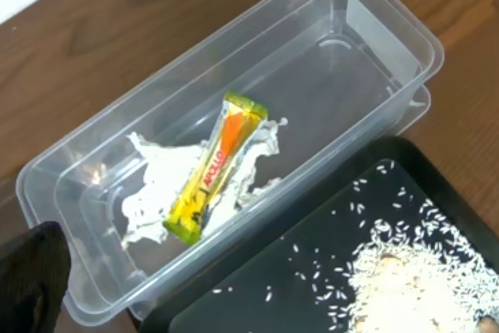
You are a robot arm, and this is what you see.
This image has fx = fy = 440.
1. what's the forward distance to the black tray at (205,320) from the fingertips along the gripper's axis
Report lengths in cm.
Still 18.8 cm.
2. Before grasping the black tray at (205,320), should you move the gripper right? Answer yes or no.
No.
